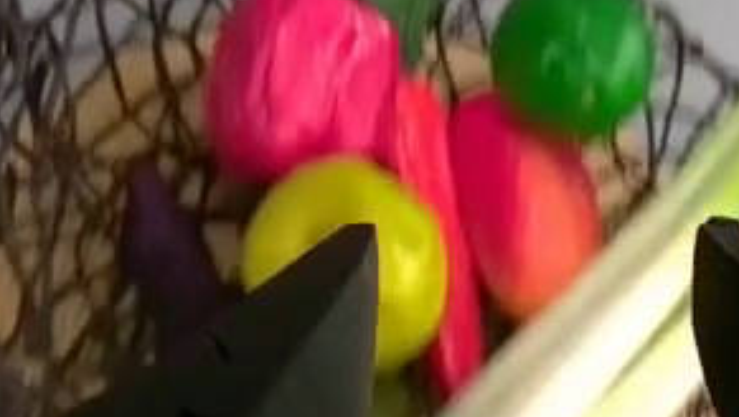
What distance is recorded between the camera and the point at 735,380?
89 mm

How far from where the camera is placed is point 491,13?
15.62 inches

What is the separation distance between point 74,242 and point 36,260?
0.069 feet

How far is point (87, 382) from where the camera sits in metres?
0.298

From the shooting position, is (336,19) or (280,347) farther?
(336,19)

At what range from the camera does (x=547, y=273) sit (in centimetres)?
32.4

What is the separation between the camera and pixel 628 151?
1.247ft

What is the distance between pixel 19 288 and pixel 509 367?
0.533 feet

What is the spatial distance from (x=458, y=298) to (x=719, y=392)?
0.235 m

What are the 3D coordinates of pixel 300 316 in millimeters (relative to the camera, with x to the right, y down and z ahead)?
(-6, 10, 80)

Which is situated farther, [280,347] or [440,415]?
[440,415]

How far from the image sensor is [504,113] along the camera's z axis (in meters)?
0.338

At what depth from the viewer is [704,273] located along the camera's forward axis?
9.8 cm

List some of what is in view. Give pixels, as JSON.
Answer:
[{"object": "lemon", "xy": [397, 265]}]

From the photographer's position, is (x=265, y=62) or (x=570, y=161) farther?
(x=570, y=161)

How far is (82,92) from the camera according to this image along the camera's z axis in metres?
0.314

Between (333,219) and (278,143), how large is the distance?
0.139 feet

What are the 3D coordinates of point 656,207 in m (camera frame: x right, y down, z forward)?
(0.109, 0.000, 0.304)
